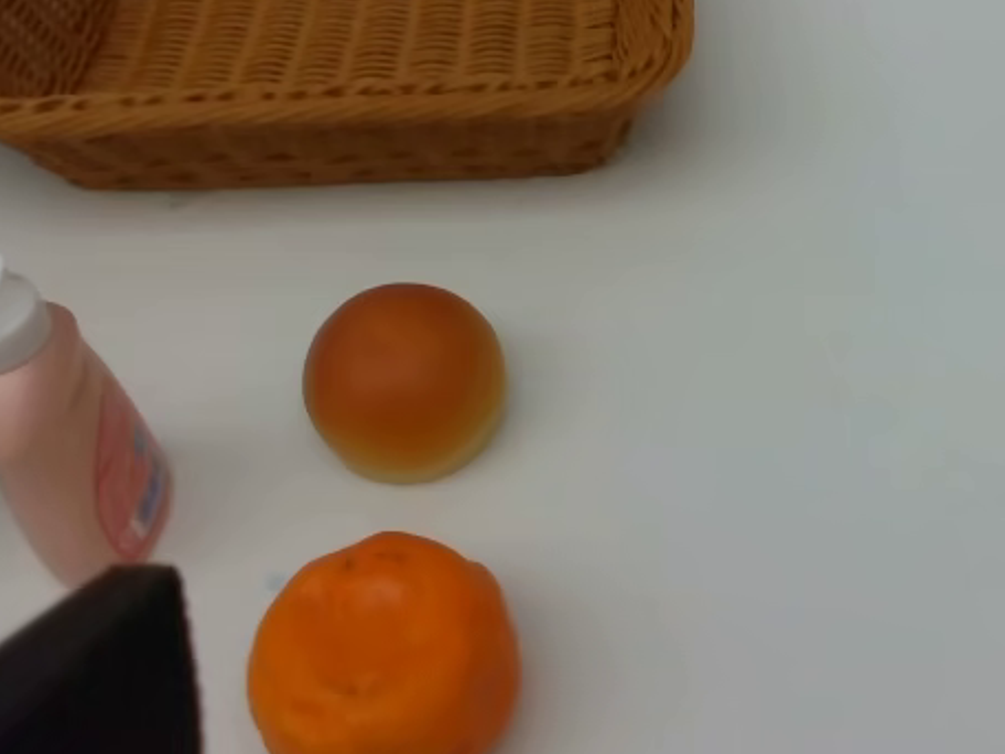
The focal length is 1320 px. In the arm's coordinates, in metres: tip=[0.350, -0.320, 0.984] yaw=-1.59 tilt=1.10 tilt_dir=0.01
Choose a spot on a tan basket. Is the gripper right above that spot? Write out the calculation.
Tan basket: pixel (336, 137)
Going straight down, the gripper lands: below the image
Offset right in the image ~ -0.141 m
Offset up in the image ~ 0.317 m
Image right, in the arm's axes = (cos(yaw), sin(yaw)) = (cos(-1.59), sin(-1.59)) = (-0.019, -1.000)
Image up, in the arm's axes = (-sin(yaw), cos(yaw)) = (1.000, -0.019)
Move = offset right * image right + offset up * image up = -0.141 * (-0.019, -1.000) + 0.317 * (1.000, -0.019) = (0.320, 0.135) m
New position = tip + move = (0.350, -0.320) + (0.320, 0.135) = (0.670, -0.185) m
Length of the move = sqrt(0.320**2 + 0.135**2) = 0.347 m
Lined up (within 0.02 m)? 0.347 >= 0.02, so no
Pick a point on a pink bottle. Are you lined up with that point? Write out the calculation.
Pink bottle: pixel (56, 435)
Going straight down, the gripper lands: below the image
Offset right in the image ~ -0.186 m
Offset up in the image ~ 0.159 m
Image right, in the arm's axes = (cos(yaw), sin(yaw)) = (cos(-1.59), sin(-1.59)) = (-0.019, -1.000)
Image up, in the arm's axes = (-sin(yaw), cos(yaw)) = (1.000, -0.019)
Move = offset right * image right + offset up * image up = -0.186 * (-0.019, -1.000) + 0.159 * (1.000, -0.019) = (0.163, 0.183) m
New position = tip + move = (0.350, -0.320) + (0.163, 0.183) = (0.513, -0.137) m
Length of the move = sqrt(0.163**2 + 0.183**2) = 0.245 m
Lined up (within 0.02 m)? 0.245 >= 0.02, so no
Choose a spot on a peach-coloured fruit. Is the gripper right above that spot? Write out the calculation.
Peach-coloured fruit: pixel (404, 380)
Going straight down, the gripper lands: below the image
Offset right in the image ~ -0.098 m
Offset up in the image ~ 0.195 m
Image right, in the arm's axes = (cos(yaw), sin(yaw)) = (cos(-1.59), sin(-1.59)) = (-0.019, -1.000)
Image up, in the arm's axes = (-sin(yaw), cos(yaw)) = (1.000, -0.019)
Move = offset right * image right + offset up * image up = -0.098 * (-0.019, -1.000) + 0.195 * (1.000, -0.019) = (0.197, 0.094) m
New position = tip + move = (0.350, -0.320) + (0.197, 0.094) = (0.547, -0.226) m
Length of the move = sqrt(0.197**2 + 0.094**2) = 0.218 m
Lined up (within 0.02 m)? 0.218 >= 0.02, so no
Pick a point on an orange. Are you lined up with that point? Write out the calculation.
Orange: pixel (382, 664)
Going straight down, the gripper lands: below the image
Offset right in the image ~ -0.089 m
Offset up in the image ~ 0.095 m
Image right, in the arm's axes = (cos(yaw), sin(yaw)) = (cos(-1.59), sin(-1.59)) = (-0.019, -1.000)
Image up, in the arm's axes = (-sin(yaw), cos(yaw)) = (1.000, -0.019)
Move = offset right * image right + offset up * image up = -0.089 * (-0.019, -1.000) + 0.095 * (1.000, -0.019) = (0.097, 0.087) m
New position = tip + move = (0.350, -0.320) + (0.097, 0.087) = (0.447, -0.233) m
Length of the move = sqrt(0.097**2 + 0.087**2) = 0.130 m
Lined up (within 0.02 m)? 0.130 >= 0.02, so no
